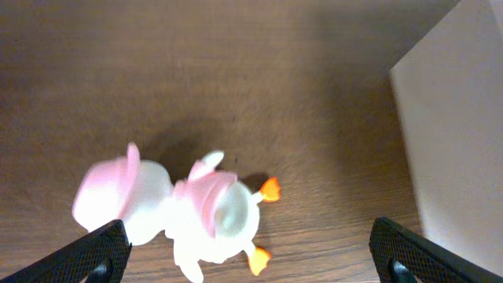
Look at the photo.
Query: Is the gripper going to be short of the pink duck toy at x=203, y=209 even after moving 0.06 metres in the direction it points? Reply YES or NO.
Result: NO
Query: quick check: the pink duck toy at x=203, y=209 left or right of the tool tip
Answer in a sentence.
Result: To line up with the pink duck toy at x=203, y=209, the gripper must shift left.
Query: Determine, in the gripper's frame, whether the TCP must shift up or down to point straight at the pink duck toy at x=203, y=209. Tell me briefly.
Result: Move the gripper down.
